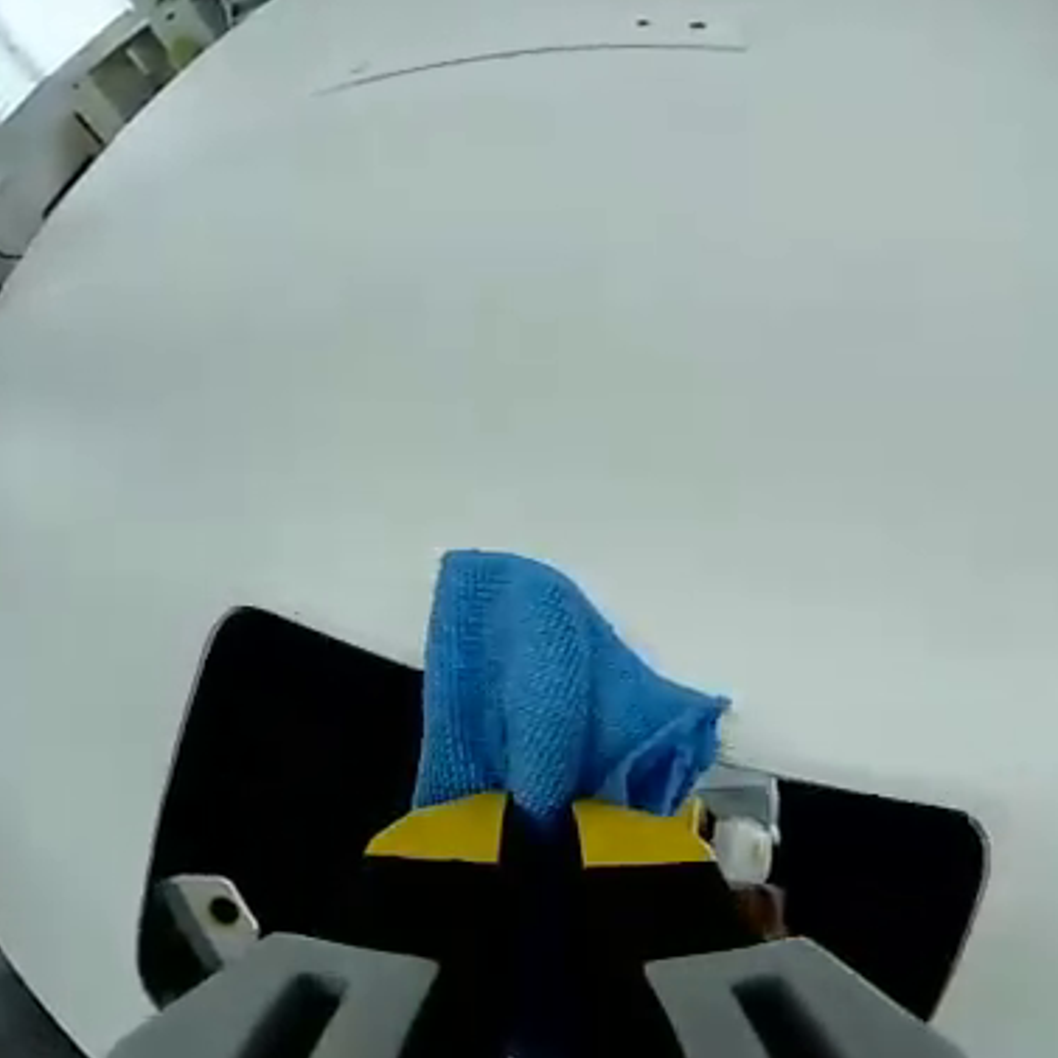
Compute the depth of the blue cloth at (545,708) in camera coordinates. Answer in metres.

0.110 metres

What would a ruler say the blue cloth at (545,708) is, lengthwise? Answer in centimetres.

6.3 centimetres

